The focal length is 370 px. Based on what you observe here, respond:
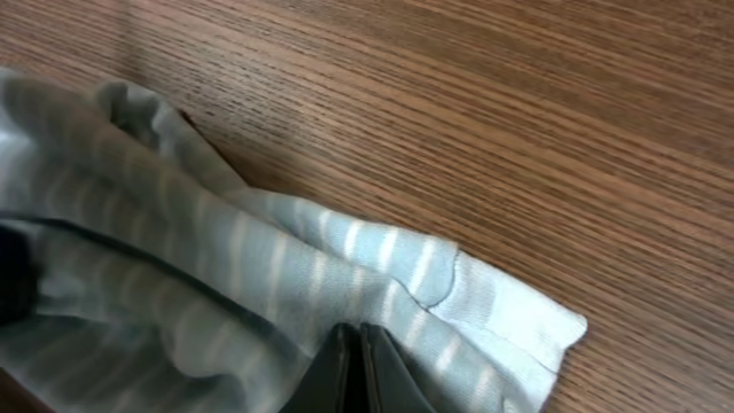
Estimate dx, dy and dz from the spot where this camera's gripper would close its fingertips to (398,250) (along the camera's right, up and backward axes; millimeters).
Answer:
(9, 23, -4)

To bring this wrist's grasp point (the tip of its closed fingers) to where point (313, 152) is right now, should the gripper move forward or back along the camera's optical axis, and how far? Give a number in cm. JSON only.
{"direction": "forward", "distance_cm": 1.8}

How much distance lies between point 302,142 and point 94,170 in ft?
0.218

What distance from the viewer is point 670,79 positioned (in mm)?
97

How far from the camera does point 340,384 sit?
63mm

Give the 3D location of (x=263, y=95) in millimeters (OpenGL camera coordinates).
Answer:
(-32, 35, -119)

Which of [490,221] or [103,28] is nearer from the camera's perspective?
[490,221]

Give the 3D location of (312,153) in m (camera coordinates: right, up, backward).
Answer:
(-0.015, 0.016, -0.113)

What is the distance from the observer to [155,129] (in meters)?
0.121

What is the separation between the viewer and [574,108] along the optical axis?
100 mm

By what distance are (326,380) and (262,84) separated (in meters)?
0.092

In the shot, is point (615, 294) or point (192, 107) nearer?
point (615, 294)

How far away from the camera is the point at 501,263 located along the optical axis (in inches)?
3.87

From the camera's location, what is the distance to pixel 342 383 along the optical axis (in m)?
0.065

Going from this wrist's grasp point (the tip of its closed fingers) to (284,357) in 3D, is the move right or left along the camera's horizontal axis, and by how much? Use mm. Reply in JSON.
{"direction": "left", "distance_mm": 21}

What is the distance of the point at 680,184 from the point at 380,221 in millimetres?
77

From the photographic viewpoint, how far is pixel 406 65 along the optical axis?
0.111 meters

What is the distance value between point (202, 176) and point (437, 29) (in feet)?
0.276

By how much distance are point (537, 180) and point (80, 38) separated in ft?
0.543

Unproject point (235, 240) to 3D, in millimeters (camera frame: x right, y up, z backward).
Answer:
(-36, -10, -106)

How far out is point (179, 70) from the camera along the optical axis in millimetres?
126

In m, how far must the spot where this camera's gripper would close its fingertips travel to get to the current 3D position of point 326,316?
0.012

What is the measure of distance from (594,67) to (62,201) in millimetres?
162

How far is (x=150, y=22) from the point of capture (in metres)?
0.132
